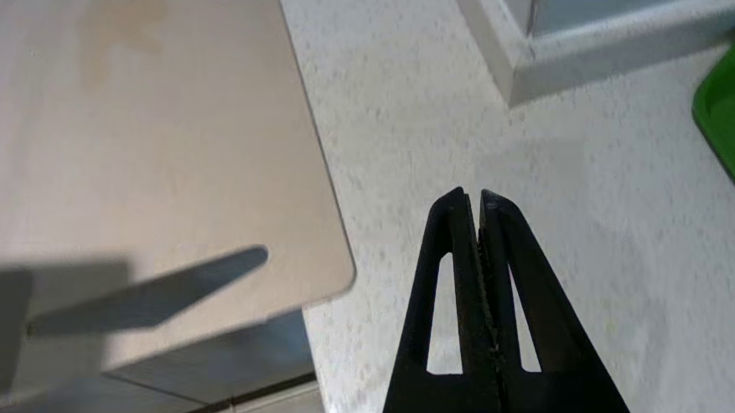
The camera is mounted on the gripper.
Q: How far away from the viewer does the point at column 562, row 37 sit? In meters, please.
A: Around 0.345 m
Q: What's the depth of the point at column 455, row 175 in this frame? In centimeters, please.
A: Around 35.3 cm
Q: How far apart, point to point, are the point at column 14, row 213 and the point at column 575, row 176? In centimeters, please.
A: Around 36.8 cm
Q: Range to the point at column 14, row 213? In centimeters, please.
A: Around 38.0 cm
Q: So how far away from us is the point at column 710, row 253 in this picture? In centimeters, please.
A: Around 30.5 cm
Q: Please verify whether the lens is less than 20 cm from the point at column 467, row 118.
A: No
